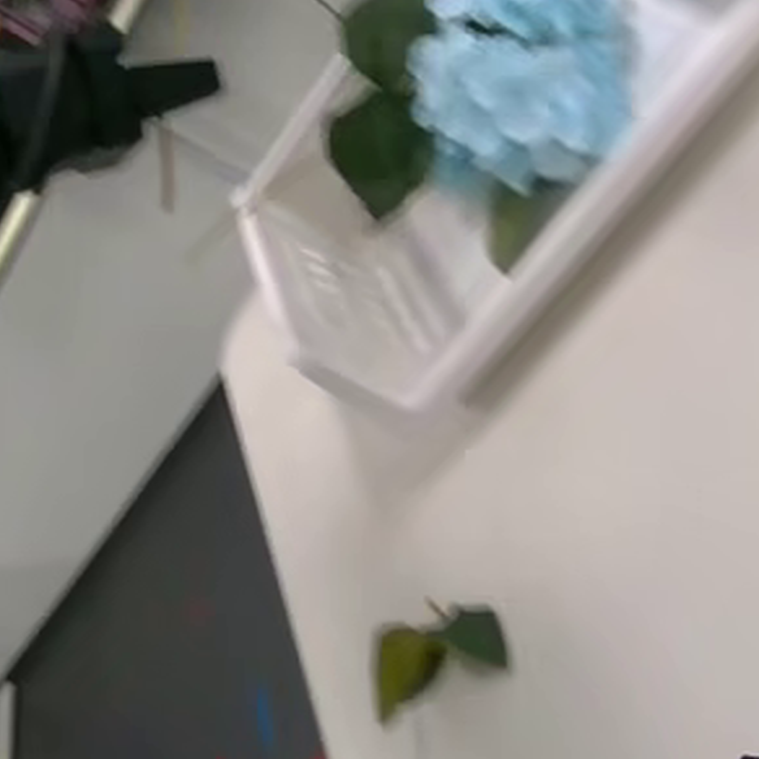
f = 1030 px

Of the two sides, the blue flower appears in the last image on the right.
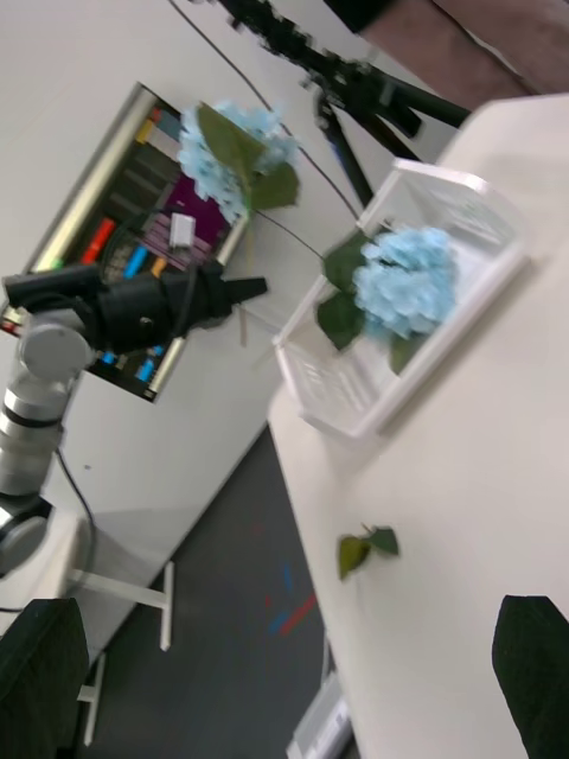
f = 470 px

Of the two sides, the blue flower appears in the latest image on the right.
